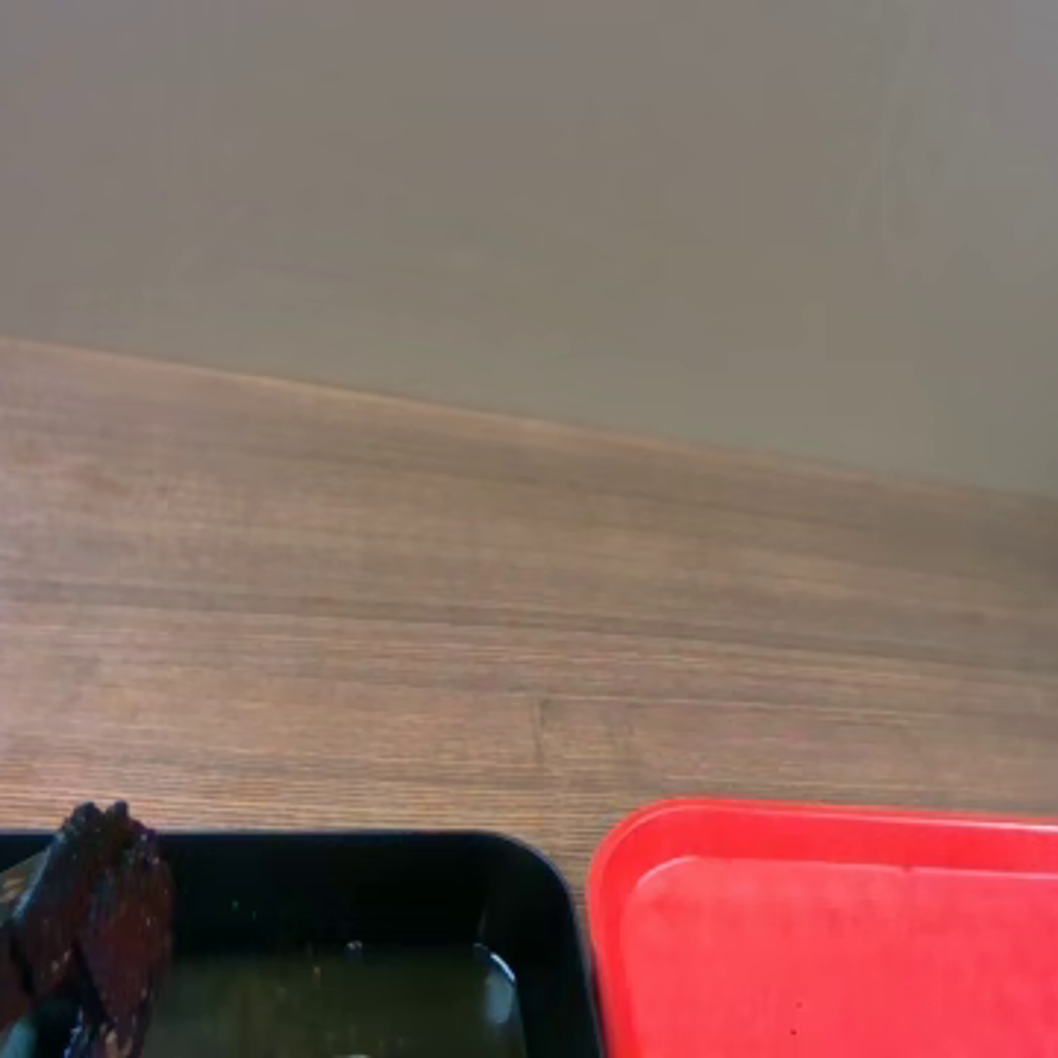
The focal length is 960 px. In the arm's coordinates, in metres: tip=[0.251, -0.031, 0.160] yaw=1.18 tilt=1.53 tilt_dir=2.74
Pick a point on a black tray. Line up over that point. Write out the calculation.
Black tray: at (365, 941)
Going straight down, the gripper lands: below the picture
Offset right in the picture ≈ -0.036 m
Offset up in the picture ≈ 0.111 m
Picture right, in the arm's axes = (cos(yaw), sin(yaw)) = (cos(1.18), sin(1.18)) = (0.381, 0.925)
Picture up, in the arm's axes = (-sin(yaw), cos(yaw)) = (-0.925, 0.381)
Move = offset right * picture right + offset up * picture up = -0.036 * (0.381, 0.925) + 0.111 * (-0.925, 0.381) = (-0.116, 0.009) m
New position = tip + move = (0.251, -0.031) + (-0.116, 0.009) = (0.135, -0.022) m
Distance to move = sqrt((-0.116)^2 + 0.009^2) = 0.116 m
Lined up to begin with (within 0.02 m)? 0.116 >= 0.02, so no
